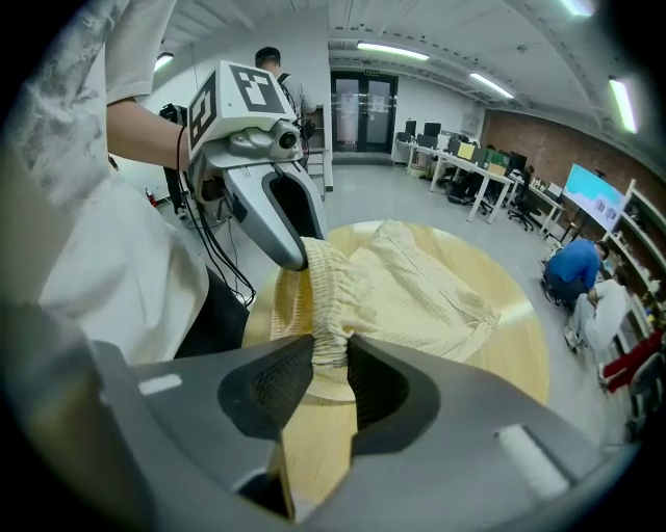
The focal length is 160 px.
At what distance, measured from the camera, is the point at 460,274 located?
0.28m

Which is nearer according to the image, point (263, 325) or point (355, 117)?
point (263, 325)

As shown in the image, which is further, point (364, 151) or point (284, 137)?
point (364, 151)

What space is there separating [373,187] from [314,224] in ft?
9.77

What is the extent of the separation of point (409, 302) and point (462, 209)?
9.748 feet

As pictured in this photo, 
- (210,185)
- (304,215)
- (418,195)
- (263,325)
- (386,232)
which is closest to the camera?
(210,185)

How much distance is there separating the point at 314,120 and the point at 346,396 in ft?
8.44

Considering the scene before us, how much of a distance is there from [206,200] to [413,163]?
4.51 metres

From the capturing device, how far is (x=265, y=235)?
11.6 centimetres

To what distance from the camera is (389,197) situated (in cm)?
240.3

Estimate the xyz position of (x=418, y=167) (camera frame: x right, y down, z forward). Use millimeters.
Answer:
(2099, -2237, 3242)

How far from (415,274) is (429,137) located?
3636 millimetres

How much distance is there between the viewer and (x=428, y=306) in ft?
0.76

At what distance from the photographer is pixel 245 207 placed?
111 millimetres

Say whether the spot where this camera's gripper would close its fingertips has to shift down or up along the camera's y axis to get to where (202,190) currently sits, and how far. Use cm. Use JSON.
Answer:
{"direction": "up", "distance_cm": 11.9}

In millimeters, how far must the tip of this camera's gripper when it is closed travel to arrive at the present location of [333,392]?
125

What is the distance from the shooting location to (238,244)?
4.786 feet

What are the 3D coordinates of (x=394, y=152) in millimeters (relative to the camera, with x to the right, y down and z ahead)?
(1902, -3300, 4104)

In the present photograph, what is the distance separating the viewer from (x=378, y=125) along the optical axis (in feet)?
12.04

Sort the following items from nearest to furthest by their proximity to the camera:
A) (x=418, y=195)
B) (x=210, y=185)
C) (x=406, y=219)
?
(x=210, y=185)
(x=406, y=219)
(x=418, y=195)

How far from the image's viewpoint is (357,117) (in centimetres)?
357.2

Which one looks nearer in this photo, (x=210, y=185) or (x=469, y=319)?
(x=210, y=185)

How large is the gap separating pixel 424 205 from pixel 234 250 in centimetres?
267.7

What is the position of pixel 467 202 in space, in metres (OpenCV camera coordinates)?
(2.465, -1.040, 2.250)

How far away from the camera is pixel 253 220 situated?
0.11 metres

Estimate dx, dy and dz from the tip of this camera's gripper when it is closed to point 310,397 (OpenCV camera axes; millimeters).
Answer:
(-22, 122, 51)

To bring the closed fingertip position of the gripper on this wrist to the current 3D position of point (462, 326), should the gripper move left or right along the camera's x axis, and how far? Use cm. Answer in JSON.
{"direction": "right", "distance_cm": 22.0}
